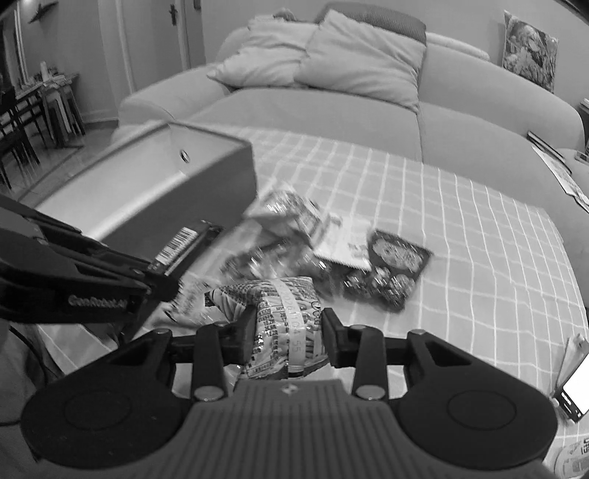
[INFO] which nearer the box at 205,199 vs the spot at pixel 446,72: the box at 205,199
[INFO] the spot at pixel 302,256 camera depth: 297 millimeters
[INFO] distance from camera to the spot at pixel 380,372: 66 millimeters
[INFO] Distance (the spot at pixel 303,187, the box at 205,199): 190 millimeters
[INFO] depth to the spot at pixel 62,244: 126 millimeters
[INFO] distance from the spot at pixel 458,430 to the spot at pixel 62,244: 200 millimeters
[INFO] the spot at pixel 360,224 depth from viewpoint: 375 millimeters
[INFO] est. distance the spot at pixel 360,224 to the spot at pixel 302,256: 122 millimeters
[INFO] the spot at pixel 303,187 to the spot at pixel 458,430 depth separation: 410 millimeters
